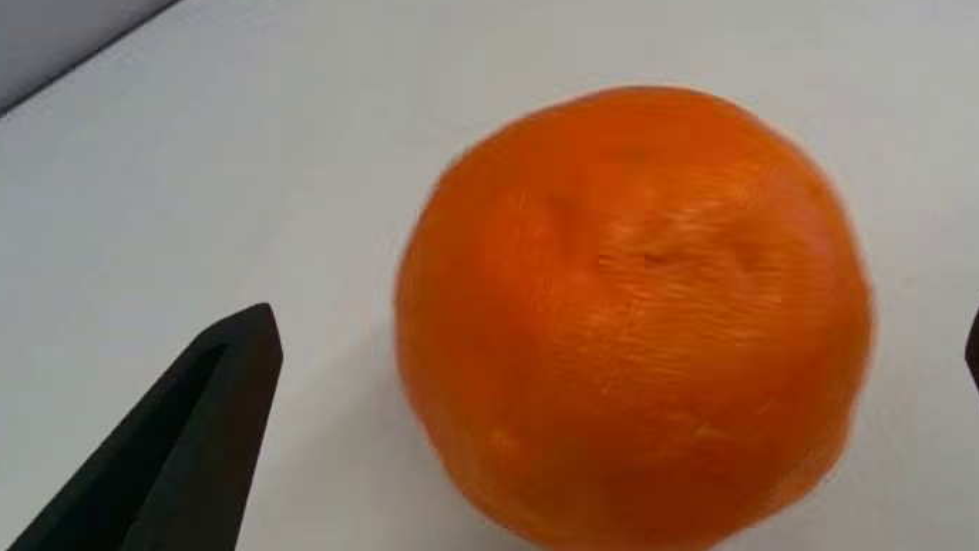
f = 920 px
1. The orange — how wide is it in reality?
That'd be about 7.1 cm.
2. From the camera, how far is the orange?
Looks like 12.0 cm.
